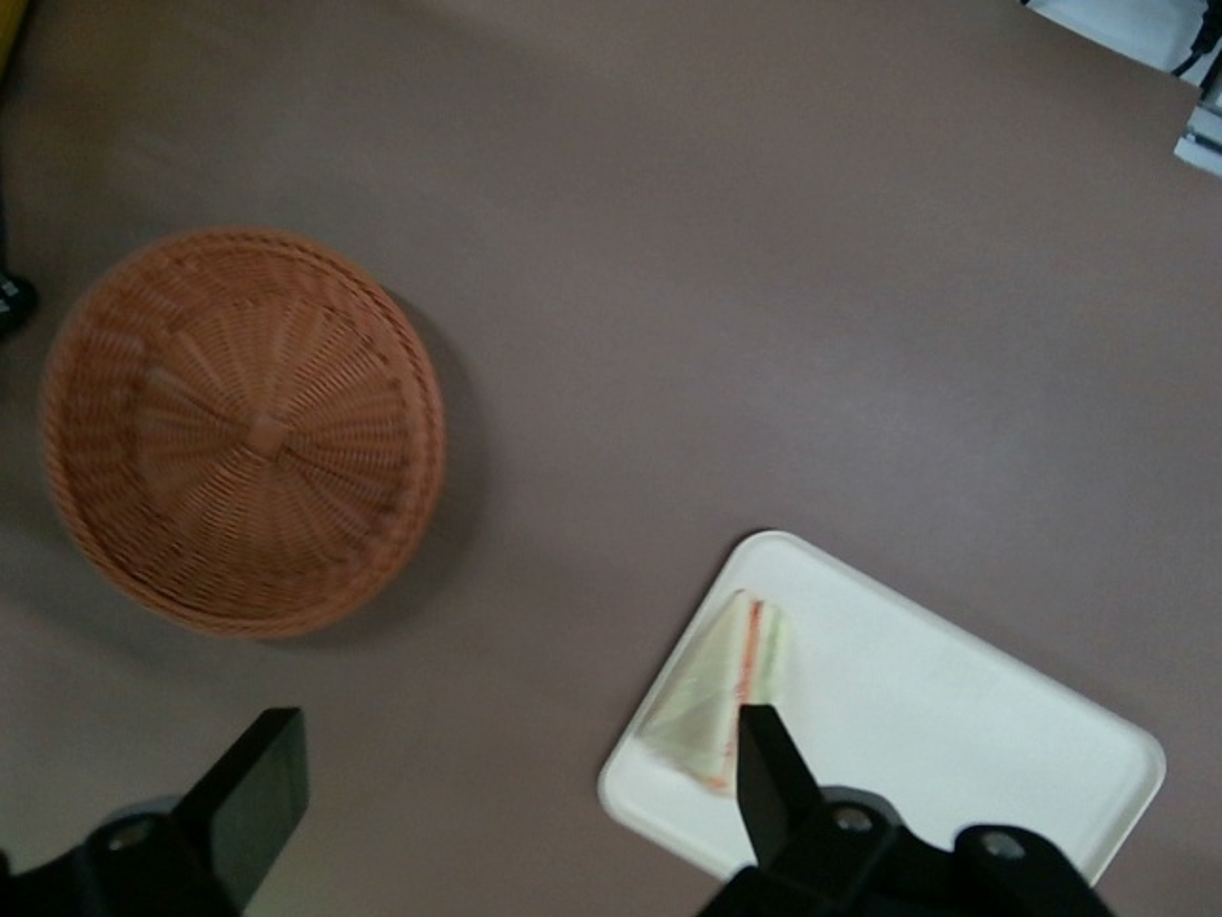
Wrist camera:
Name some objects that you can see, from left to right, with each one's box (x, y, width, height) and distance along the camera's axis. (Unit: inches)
brown wicker basket: [44, 229, 401, 409], 22.4 in
white plastic tray: [600, 531, 565, 352], 22.7 in
folded striped cloth: [640, 590, 147, 203], 22.7 in

